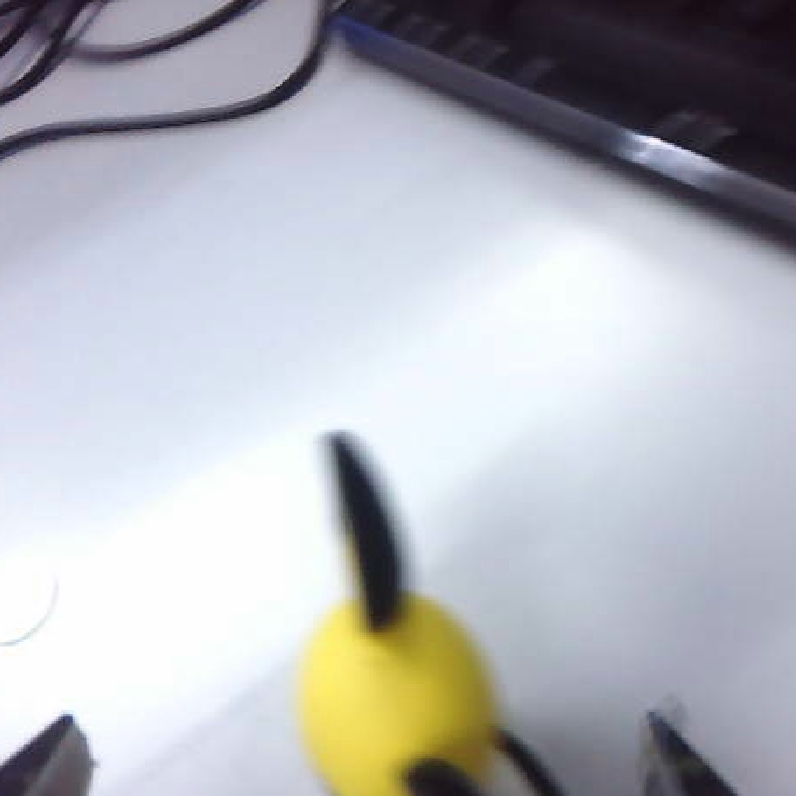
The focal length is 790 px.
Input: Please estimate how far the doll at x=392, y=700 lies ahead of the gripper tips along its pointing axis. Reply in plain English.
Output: Counting only the direction the gripper points, the doll at x=392, y=700 is ahead of the jaw tips by 0.012 metres.
